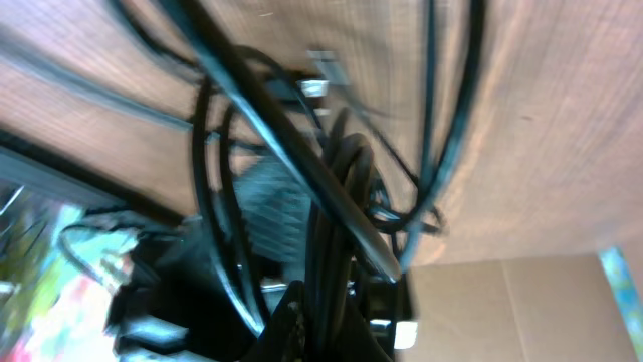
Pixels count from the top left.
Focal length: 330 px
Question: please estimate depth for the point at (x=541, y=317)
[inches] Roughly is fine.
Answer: 30 in

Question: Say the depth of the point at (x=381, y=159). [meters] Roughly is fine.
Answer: 0.33 m

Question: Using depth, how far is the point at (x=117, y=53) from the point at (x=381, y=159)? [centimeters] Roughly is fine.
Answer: 23 cm

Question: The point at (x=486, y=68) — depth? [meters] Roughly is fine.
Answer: 0.21 m

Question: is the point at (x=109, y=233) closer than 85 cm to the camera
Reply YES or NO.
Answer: YES

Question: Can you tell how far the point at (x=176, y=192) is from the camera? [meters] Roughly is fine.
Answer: 0.38 m

